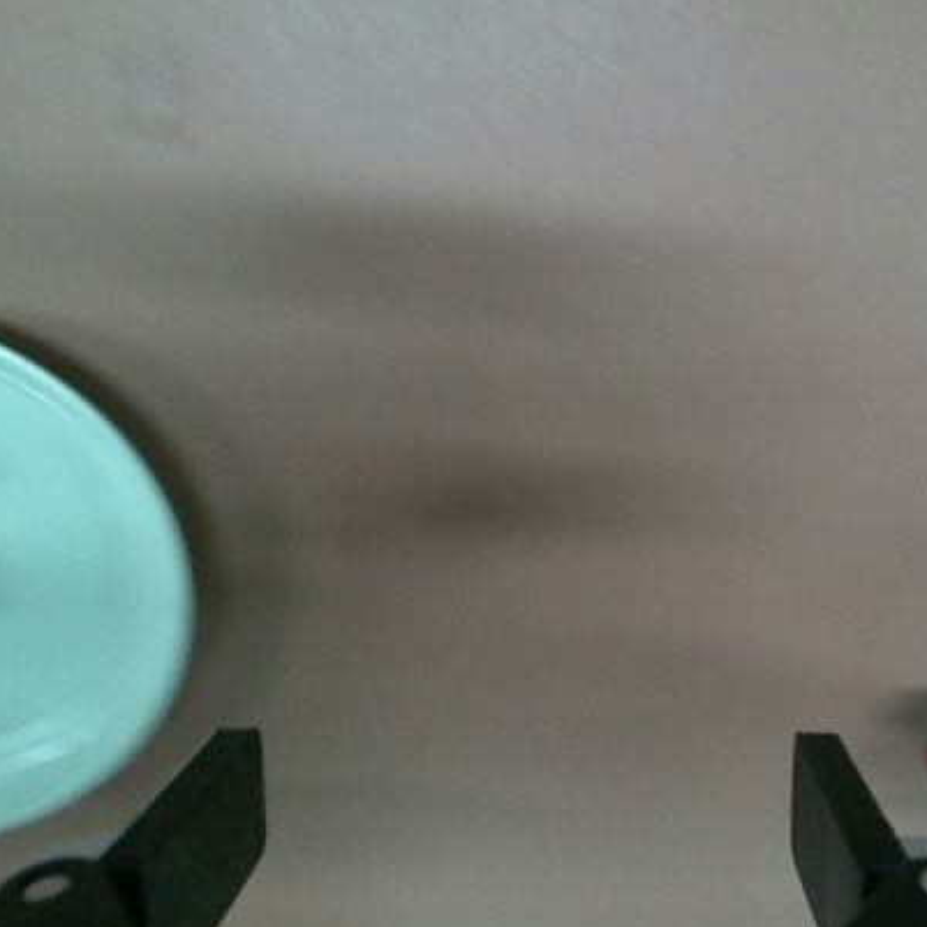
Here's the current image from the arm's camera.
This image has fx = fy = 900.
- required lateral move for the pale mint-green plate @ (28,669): Left
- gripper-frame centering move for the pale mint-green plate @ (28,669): 19.2 cm to the left, 4.4 cm down
